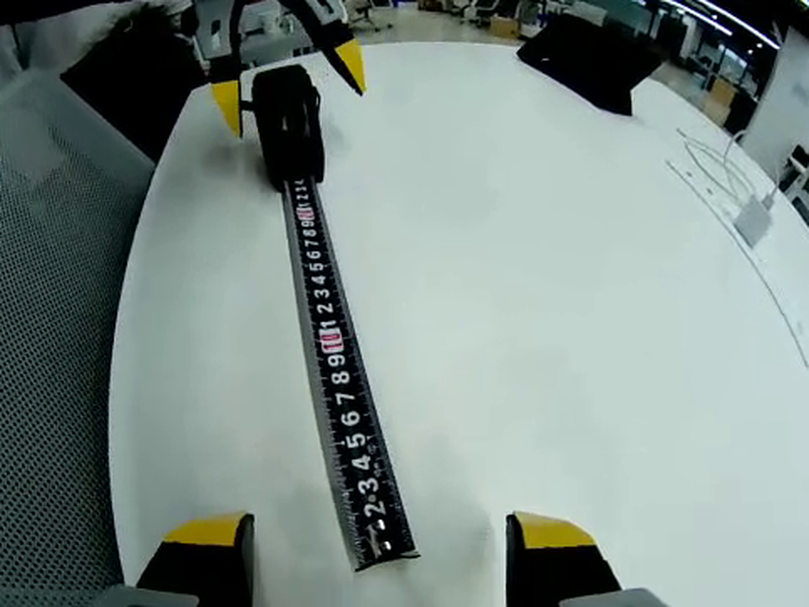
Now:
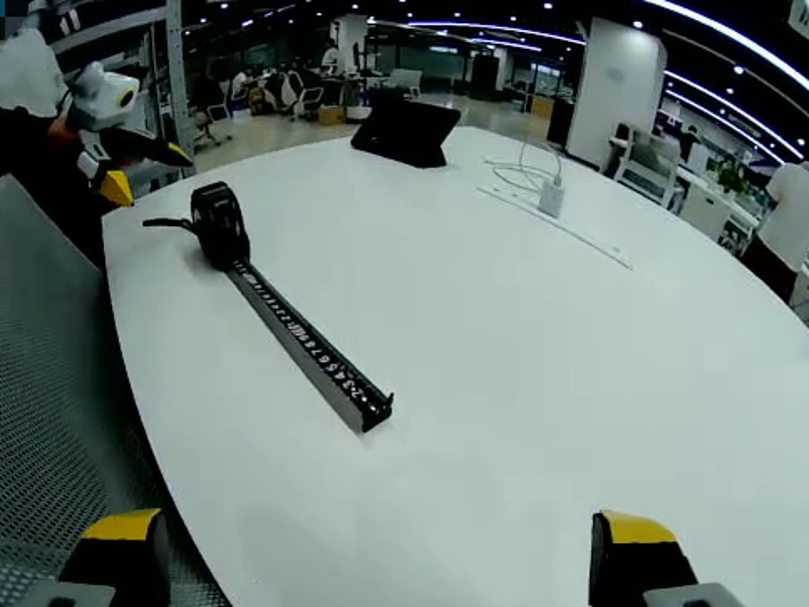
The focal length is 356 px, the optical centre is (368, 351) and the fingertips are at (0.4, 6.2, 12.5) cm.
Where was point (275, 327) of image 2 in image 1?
[307, 308]
